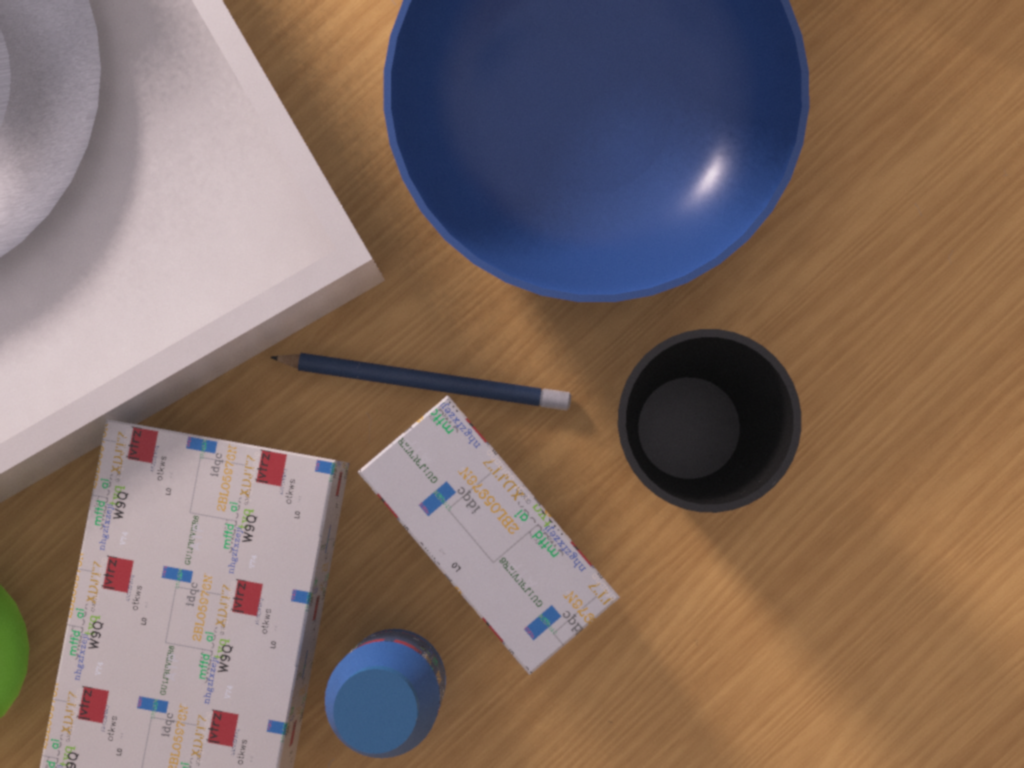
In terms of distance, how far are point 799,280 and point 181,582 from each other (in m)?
0.28

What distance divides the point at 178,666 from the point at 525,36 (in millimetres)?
296

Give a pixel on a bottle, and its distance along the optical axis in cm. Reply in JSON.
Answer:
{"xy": [386, 693], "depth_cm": 69.3}

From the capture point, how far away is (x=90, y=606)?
2.442ft

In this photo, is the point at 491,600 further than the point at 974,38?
No

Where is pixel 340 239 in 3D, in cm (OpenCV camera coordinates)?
(-6.5, -5.5, 74.1)

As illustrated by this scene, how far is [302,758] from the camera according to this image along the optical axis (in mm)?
804

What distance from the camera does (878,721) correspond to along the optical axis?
2.642ft

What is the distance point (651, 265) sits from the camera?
79.1 cm

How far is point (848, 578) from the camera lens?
0.81 m

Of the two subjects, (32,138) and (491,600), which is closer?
(491,600)

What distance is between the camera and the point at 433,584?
80.8 cm

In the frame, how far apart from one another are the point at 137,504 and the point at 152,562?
0.075 ft

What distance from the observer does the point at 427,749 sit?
805 mm

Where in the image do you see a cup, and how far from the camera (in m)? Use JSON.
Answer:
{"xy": [709, 420], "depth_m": 0.808}

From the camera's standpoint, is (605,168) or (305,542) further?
(605,168)

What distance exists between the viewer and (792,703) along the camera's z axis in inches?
31.72

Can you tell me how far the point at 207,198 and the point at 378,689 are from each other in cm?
23.7

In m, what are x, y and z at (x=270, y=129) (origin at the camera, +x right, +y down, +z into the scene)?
(-0.092, -0.097, 0.743)
